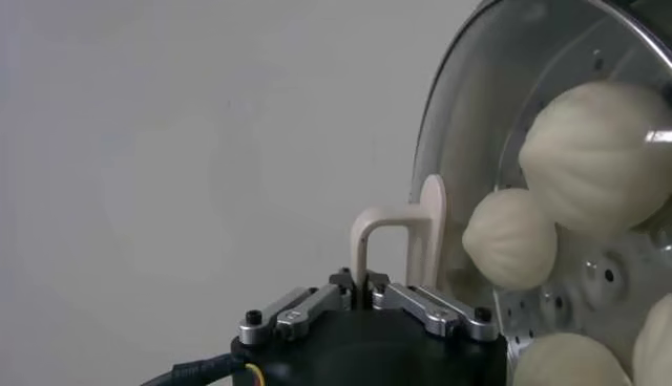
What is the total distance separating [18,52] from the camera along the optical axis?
48.3 centimetres

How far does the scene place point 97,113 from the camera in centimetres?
49.9

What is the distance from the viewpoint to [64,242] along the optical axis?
523 millimetres

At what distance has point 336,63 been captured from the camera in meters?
0.503

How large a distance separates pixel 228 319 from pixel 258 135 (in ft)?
0.967

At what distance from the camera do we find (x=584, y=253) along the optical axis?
0.678 ft

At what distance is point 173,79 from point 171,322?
376 mm

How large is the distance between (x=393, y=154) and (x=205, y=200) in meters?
0.294

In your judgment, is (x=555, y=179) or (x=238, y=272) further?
(x=238, y=272)

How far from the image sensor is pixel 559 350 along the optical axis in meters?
0.194

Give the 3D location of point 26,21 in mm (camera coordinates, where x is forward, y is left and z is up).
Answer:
(477, 435, 243)

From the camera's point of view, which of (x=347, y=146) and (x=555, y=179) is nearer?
(x=555, y=179)

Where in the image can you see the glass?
(462,126)

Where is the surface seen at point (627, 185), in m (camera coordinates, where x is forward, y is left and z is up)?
(0.150, -0.127, 0.005)

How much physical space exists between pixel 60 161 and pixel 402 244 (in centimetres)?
53.1

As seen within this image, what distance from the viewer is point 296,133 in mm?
514

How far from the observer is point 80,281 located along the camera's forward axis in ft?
1.745

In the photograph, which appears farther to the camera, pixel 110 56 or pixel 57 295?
pixel 57 295
